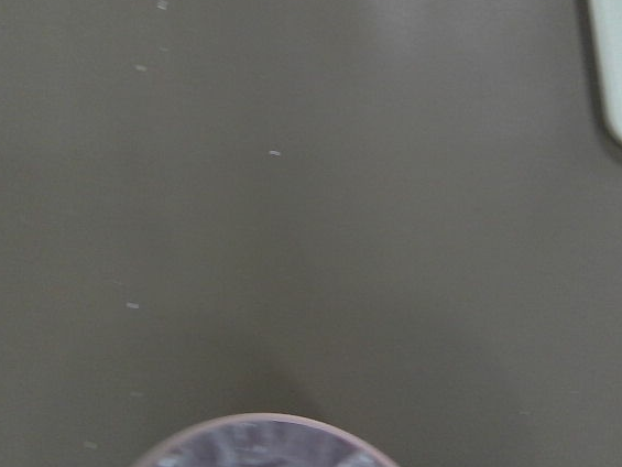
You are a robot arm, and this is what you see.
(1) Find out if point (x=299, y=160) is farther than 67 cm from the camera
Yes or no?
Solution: No
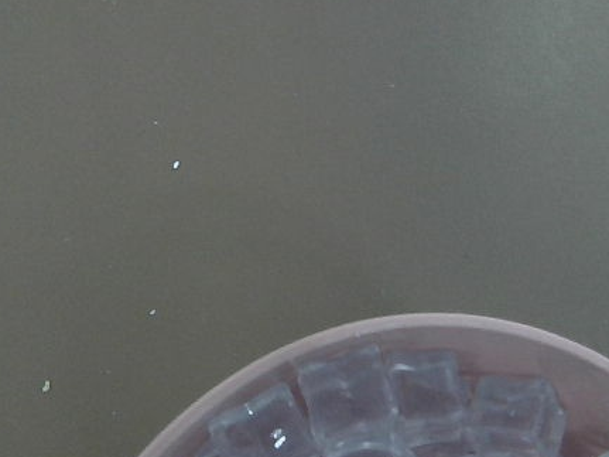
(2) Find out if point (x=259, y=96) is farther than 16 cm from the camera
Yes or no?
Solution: Yes
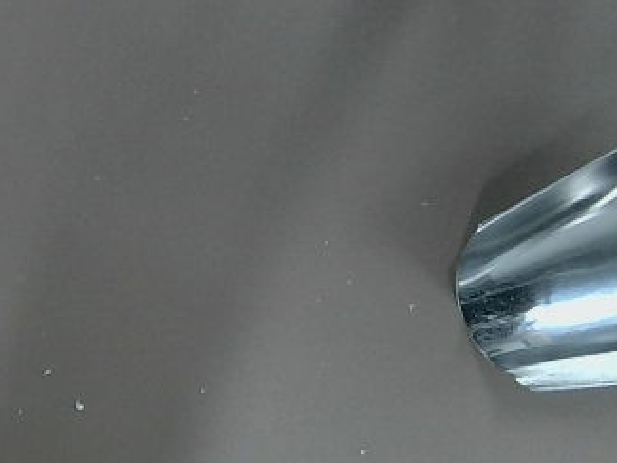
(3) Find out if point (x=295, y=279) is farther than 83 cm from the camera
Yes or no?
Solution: No
